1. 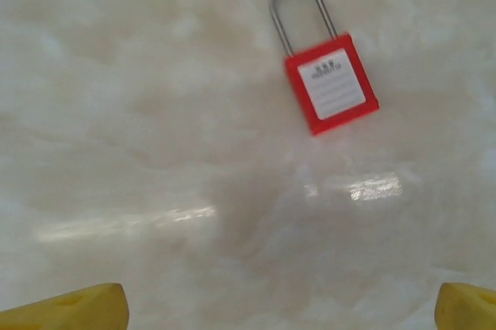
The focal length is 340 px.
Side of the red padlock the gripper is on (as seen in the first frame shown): left
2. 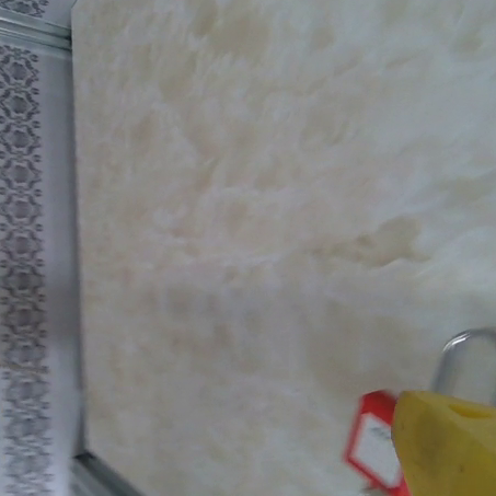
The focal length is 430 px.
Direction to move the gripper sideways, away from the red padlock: left.
